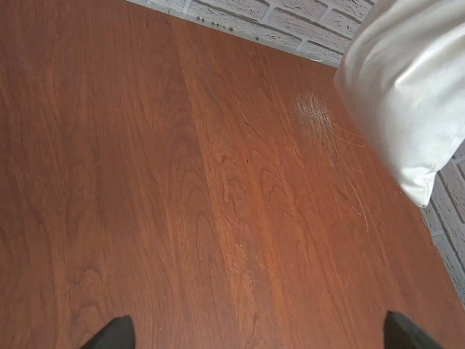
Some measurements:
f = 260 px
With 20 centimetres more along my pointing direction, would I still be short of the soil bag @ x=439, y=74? nope
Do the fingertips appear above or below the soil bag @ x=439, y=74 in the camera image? below
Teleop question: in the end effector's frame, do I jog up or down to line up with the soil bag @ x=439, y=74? up
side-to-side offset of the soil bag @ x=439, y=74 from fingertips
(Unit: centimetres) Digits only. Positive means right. +12.9
